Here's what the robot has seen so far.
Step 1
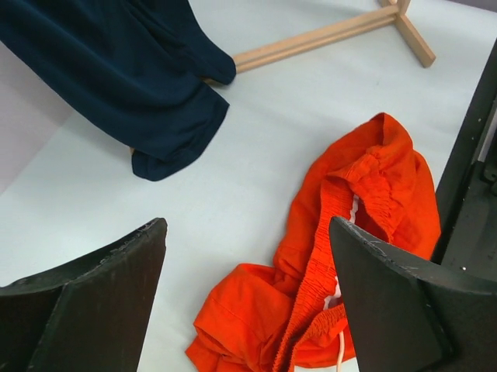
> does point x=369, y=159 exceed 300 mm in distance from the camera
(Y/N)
Y.
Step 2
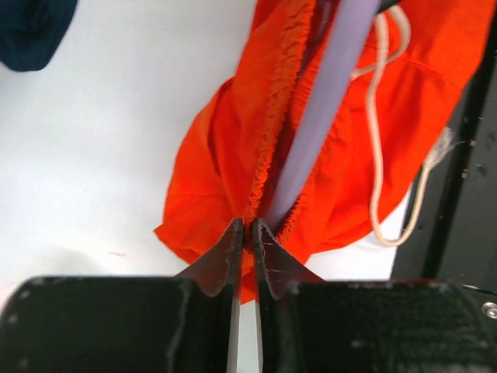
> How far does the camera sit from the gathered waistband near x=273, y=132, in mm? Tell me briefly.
It's about 147 mm away.
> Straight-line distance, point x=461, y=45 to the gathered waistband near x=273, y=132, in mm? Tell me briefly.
193 mm
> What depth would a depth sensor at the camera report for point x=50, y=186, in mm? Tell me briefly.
Its depth is about 389 mm.
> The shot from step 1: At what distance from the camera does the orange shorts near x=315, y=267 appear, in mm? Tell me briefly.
Roughly 398 mm from the viewpoint.
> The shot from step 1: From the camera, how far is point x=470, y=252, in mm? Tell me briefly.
It's roughly 453 mm from the lens.
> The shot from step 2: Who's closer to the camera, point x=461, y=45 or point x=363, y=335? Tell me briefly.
point x=363, y=335
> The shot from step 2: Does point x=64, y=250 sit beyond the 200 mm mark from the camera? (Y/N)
Y.
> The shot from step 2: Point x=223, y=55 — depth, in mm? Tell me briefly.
That's 315 mm.
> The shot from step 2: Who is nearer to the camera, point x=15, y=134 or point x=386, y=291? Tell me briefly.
That's point x=386, y=291.
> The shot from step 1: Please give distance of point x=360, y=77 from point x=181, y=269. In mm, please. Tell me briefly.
Roughly 491 mm.
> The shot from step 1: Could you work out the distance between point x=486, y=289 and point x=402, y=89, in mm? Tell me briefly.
Close to 607 mm.
